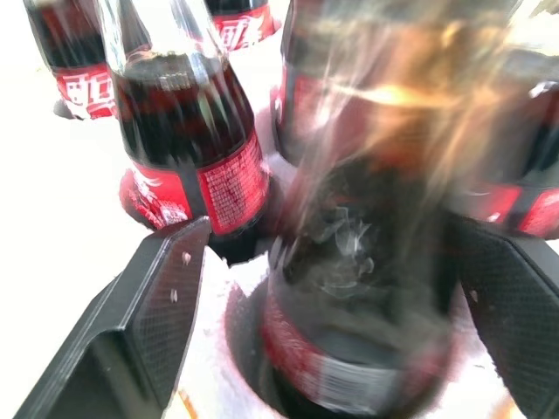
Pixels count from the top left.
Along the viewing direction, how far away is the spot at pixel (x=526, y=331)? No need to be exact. about 3 in
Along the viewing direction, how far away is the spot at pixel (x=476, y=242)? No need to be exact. about 3 in
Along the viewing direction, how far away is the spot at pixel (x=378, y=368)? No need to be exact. about 4 in
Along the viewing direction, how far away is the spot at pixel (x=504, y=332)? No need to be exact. about 3 in
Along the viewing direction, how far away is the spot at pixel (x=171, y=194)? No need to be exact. about 6 in
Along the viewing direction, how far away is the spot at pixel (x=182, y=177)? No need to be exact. about 5 in
